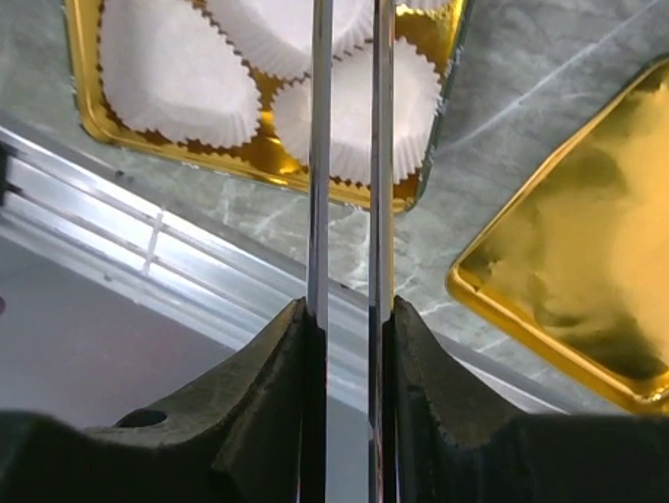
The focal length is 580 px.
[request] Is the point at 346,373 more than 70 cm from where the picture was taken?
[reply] nope
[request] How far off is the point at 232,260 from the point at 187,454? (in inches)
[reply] 13.0 in
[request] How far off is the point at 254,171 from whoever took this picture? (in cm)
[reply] 28.9 cm
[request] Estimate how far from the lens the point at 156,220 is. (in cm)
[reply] 37.9 cm
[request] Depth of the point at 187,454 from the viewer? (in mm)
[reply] 55 mm
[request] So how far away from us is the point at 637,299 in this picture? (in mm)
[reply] 322 mm
